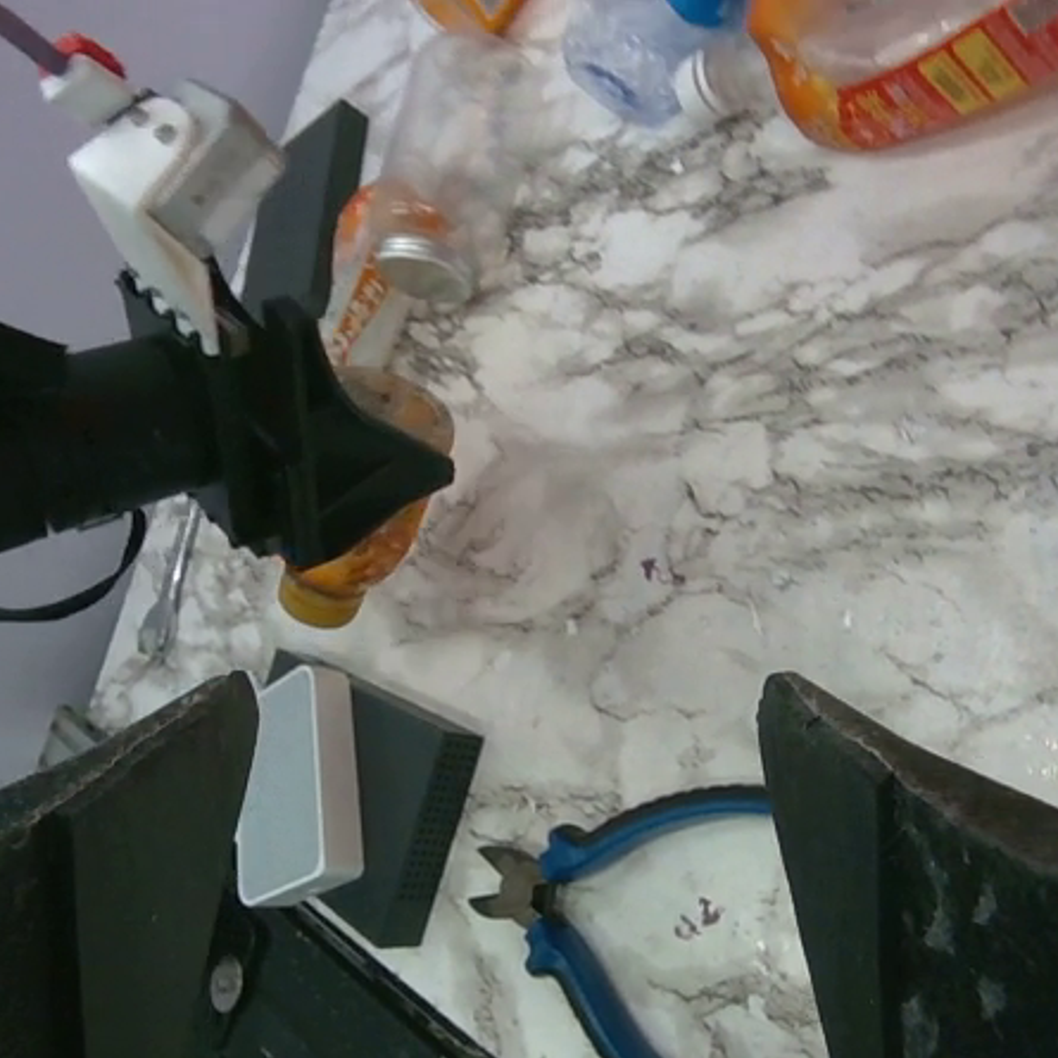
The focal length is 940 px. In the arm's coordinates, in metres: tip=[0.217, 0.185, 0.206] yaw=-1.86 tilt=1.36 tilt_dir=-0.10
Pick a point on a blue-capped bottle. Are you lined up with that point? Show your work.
Blue-capped bottle: at (624, 41)
Spot straight below the gripper: (958, 824)
Offset right in the image ≈ -0.063 m
Offset up in the image ≈ 0.356 m
Image right, in the arm's axes = (cos(yaw), sin(yaw)) = (cos(-1.86), sin(-1.86)) = (-0.285, -0.958)
Image up, in the arm's axes = (-sin(yaw), cos(yaw)) = (0.958, -0.285)
Move = offset right * image right + offset up * image up = -0.063 * (-0.285, -0.958) + 0.356 * (0.958, -0.285) = (0.359, -0.041) m
New position = tip + move = (0.217, 0.185) + (0.359, -0.041) = (0.576, 0.144) m
Distance to move = sqrt(0.359^2 + (-0.041)^2) = 0.361 m
Lined up (within 0.02 m)? 0.361 >= 0.02, so no
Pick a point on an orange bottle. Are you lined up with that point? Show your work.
Orange bottle: at (324, 595)
Spot straight below the gripper: (958, 824)
Offset right in the image ≈ -0.237 m
Offset up in the image ≈ 0.124 m
Image right, in the arm's axes = (cos(yaw), sin(yaw)) = (cos(-1.86), sin(-1.86)) = (-0.285, -0.958)
Image up, in the arm's axes = (-sin(yaw), cos(yaw)) = (0.958, -0.285)
Move = offset right * image right + offset up * image up = -0.237 * (-0.285, -0.958) + 0.124 * (0.958, -0.285) = (0.186, 0.192) m
New position = tip + move = (0.217, 0.185) + (0.186, 0.192) = (0.403, 0.377) m
Distance to move = sqrt(0.186^2 + 0.192^2) = 0.267 m
Lined up (within 0.02 m)? 0.267 >= 0.02, so no
